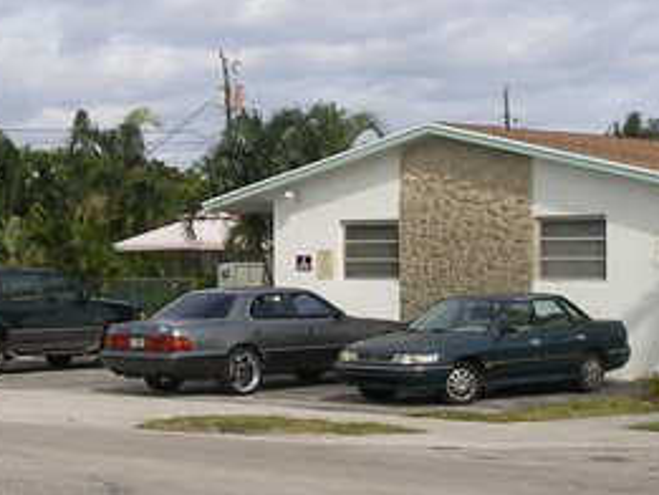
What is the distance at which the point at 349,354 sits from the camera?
2213 centimetres

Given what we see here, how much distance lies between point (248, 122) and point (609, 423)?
20.0 metres

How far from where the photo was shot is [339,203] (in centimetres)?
2933

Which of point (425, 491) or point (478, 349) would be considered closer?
point (425, 491)

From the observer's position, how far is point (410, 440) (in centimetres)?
1802

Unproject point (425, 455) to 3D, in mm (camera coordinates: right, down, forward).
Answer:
(918, 1991, 16438)

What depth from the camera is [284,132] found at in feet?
126

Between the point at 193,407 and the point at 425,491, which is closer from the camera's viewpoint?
the point at 425,491

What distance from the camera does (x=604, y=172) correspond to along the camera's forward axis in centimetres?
2540

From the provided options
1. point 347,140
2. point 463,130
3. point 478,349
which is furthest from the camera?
point 347,140

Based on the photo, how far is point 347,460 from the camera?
15730mm

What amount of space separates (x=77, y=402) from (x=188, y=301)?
2.27 metres

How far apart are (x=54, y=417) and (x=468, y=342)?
5270 millimetres

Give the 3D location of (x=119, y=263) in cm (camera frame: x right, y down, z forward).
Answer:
(-496, 39, 4063)

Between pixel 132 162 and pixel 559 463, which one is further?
pixel 132 162

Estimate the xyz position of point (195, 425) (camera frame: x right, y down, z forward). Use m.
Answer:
(-1.49, 1.98, 19.18)

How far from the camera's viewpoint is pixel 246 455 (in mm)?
15985

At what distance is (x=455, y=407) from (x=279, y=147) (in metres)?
17.5

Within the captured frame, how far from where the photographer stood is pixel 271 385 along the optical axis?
25.6 meters

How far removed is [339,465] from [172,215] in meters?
29.1

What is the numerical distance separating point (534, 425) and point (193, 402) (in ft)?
17.0

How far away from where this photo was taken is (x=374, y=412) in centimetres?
2132

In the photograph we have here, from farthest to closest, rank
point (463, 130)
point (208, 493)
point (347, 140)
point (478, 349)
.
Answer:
point (347, 140) → point (463, 130) → point (478, 349) → point (208, 493)
